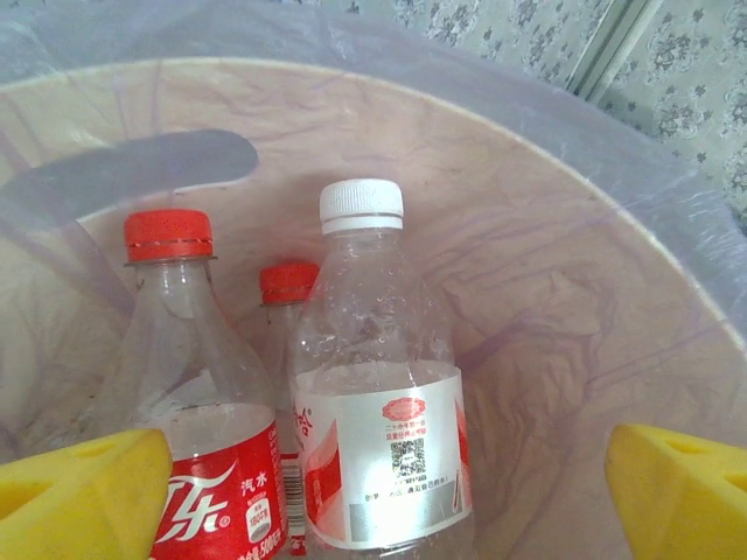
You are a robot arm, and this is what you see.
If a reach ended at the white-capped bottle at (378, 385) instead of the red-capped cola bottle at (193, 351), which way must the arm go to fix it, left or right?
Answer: left
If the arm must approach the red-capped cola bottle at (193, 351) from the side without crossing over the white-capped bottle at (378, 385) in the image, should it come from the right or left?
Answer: left
